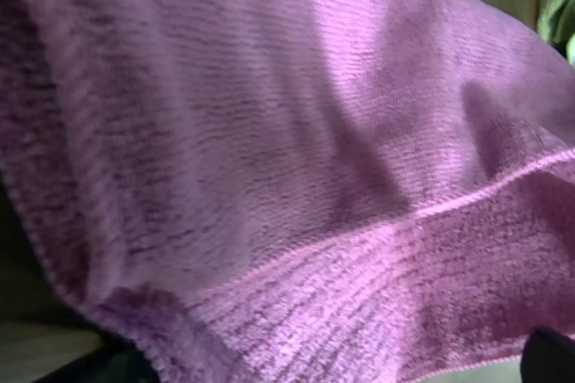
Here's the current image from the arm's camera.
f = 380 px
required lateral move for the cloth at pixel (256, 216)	Left
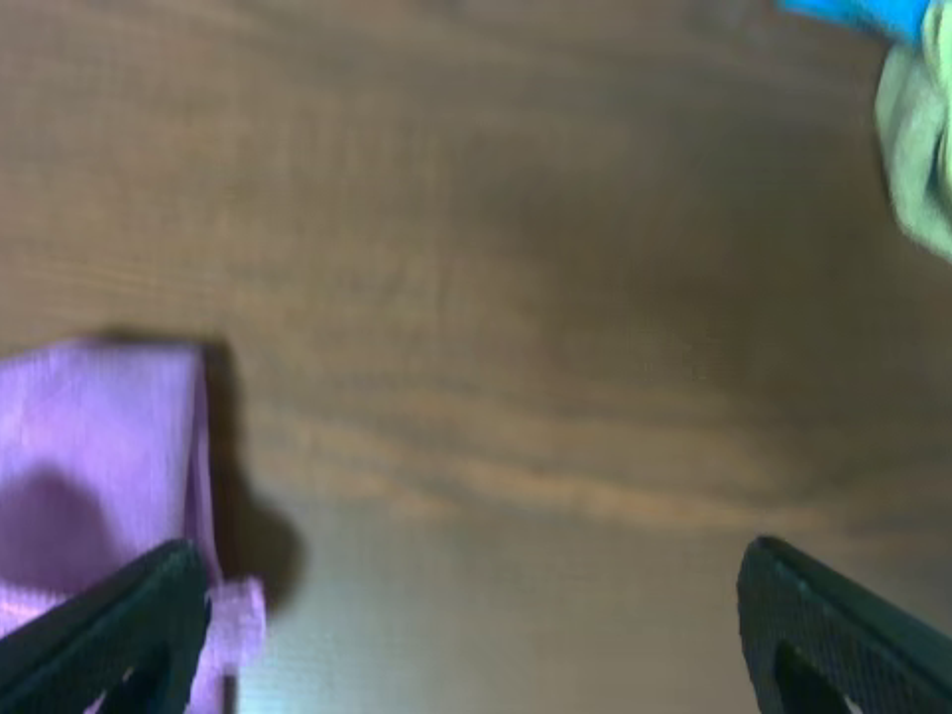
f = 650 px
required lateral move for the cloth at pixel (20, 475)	Left
